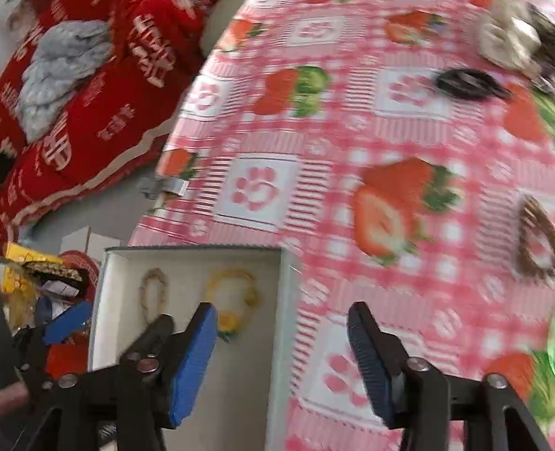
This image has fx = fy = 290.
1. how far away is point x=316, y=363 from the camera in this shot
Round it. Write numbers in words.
Eighteen centimetres
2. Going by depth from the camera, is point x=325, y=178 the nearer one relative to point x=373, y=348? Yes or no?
No
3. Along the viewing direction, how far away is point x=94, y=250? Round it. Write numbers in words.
One hundred three centimetres
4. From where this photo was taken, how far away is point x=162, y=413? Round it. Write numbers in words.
Six centimetres
